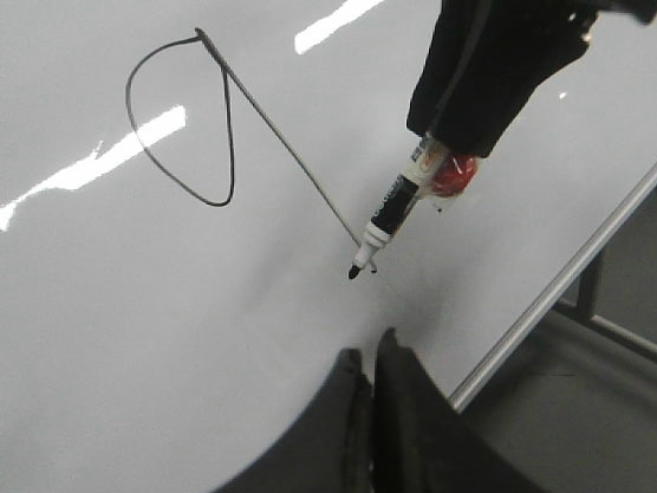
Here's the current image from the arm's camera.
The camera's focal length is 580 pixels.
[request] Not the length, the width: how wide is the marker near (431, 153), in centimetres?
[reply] 1.3 cm
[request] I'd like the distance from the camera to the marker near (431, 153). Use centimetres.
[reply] 26.3 cm
